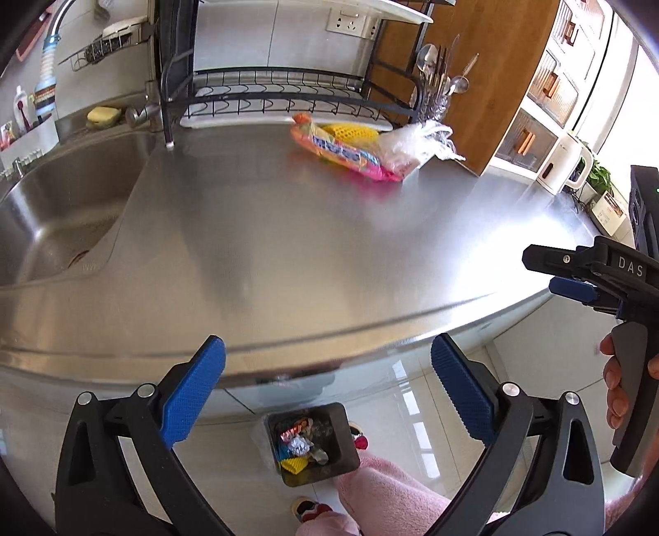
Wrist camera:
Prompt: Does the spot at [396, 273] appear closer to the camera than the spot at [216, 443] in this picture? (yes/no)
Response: yes

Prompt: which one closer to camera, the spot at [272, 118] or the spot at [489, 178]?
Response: the spot at [272, 118]

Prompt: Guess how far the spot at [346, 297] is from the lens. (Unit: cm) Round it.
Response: 21 cm

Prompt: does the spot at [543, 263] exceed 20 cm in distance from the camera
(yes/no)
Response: no

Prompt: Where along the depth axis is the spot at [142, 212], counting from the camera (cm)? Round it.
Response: 22 cm

